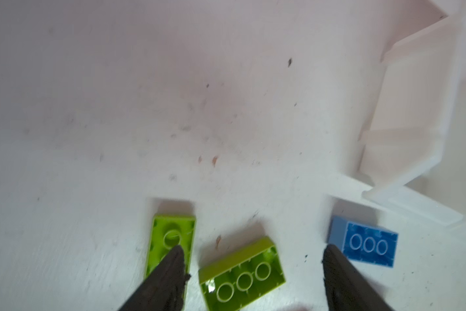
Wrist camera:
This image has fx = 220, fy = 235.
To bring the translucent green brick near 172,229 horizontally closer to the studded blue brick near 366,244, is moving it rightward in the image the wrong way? No
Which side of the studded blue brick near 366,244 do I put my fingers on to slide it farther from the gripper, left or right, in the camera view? Left
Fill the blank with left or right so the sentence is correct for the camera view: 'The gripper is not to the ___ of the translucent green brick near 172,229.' Left
